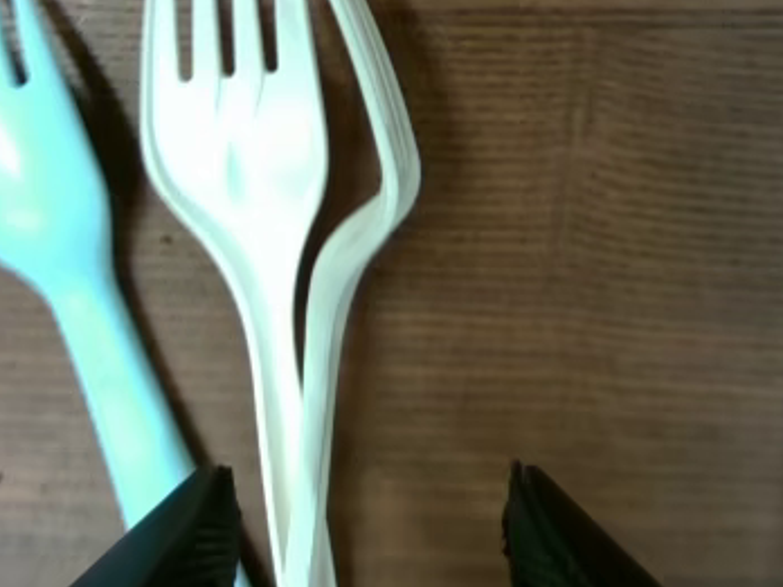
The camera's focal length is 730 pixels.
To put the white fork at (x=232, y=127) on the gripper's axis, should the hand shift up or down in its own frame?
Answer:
Up.
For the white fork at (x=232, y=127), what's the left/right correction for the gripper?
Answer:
Left by 2.1 centimeters.
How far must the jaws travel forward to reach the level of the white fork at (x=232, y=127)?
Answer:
3.6 centimeters.
